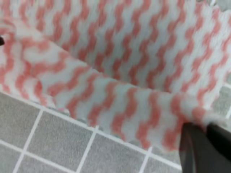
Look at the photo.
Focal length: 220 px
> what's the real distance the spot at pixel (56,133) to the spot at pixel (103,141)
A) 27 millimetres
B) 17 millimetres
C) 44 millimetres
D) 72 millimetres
C
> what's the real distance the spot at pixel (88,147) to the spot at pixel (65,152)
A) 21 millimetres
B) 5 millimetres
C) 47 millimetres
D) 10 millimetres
A
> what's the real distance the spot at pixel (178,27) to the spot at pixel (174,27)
3 millimetres
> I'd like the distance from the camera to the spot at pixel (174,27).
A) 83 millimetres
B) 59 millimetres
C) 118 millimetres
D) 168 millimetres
D
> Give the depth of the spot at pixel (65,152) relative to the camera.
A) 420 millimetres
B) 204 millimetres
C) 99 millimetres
B
